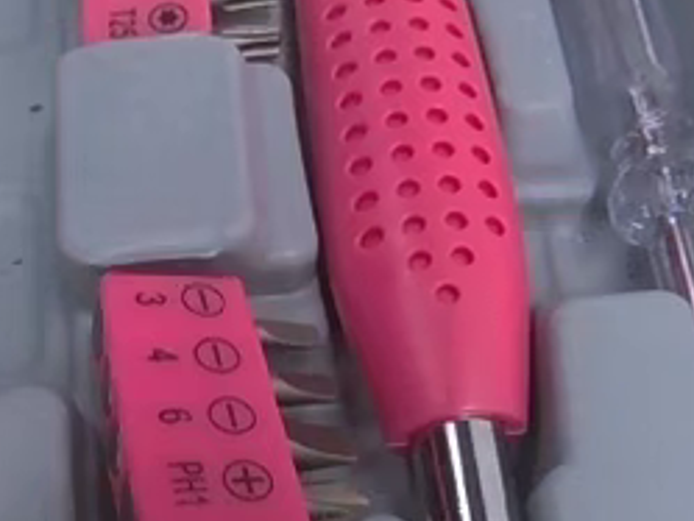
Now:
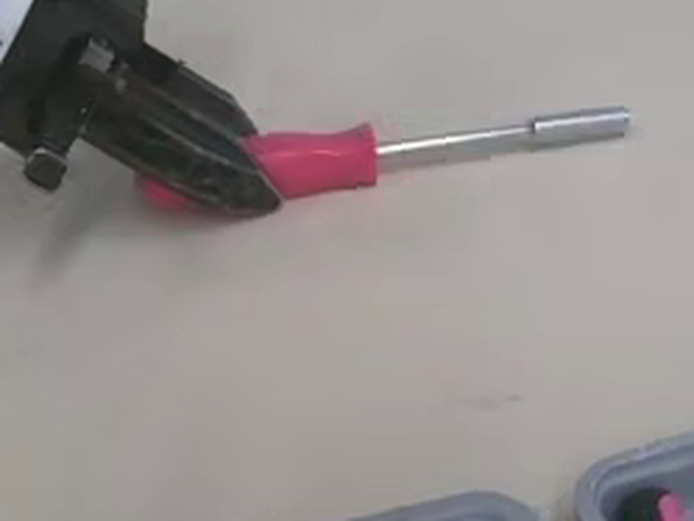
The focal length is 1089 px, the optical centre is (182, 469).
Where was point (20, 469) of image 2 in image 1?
out of view
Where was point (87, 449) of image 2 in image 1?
out of view
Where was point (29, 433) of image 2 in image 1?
out of view
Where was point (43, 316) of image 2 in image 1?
out of view
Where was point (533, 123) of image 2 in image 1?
out of view
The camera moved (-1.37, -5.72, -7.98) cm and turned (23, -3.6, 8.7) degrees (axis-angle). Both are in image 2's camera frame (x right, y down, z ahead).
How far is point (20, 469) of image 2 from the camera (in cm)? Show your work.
Match in image 1: out of view, so can't triangulate
Depth by eye ≈ 32.0 cm
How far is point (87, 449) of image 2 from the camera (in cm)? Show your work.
Match in image 1: out of view, so can't triangulate
Depth by eye ≈ 31.9 cm
